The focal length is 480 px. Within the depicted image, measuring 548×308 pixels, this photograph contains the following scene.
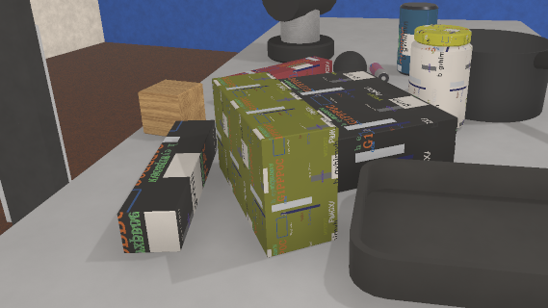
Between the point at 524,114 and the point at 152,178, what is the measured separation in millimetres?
484

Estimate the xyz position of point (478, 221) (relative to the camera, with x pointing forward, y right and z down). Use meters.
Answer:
(0.415, 0.179, 0.060)

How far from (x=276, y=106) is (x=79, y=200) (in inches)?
8.75

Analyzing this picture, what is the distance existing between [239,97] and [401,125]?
0.166 meters

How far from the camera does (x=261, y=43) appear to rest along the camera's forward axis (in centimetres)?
111.2

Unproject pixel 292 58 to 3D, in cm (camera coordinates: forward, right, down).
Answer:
(92.9, 3.6, -18.7)

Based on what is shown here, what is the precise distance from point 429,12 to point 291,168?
0.544m

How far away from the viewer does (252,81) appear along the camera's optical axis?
0.484m

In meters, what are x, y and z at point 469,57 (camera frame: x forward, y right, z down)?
(0.566, 0.239, -0.118)

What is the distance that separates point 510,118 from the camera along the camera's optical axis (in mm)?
621

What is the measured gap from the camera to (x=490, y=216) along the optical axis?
422 millimetres

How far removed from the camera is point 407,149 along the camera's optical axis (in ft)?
1.595

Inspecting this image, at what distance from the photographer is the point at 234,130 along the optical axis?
43.3 cm

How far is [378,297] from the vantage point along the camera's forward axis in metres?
0.344

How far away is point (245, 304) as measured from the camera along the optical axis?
0.347 m

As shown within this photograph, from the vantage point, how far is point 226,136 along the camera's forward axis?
1.547ft
